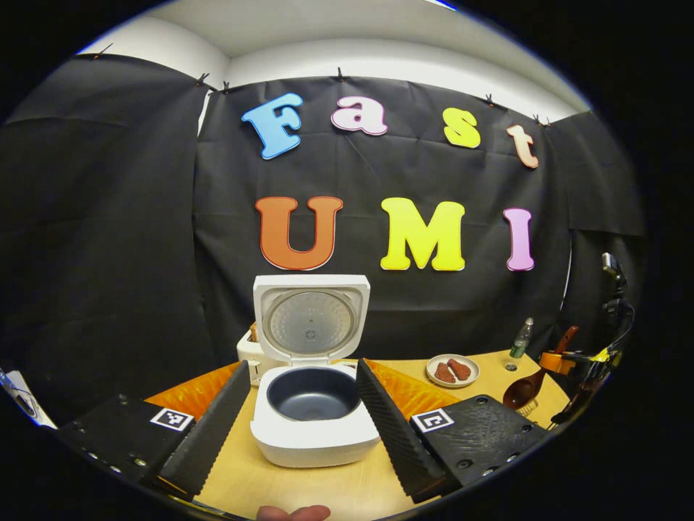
depth to the surface at (180, 260) = 0.647 meters
measured depth of the surface at (256, 254) = 0.768 meters
lens-to-surface at (270, 406) distance = 0.309 meters
camera depth of the surface at (358, 276) = 0.449 meters
front-most of the surface at (361, 315), the surface at (322, 184) = the surface at (361, 315)
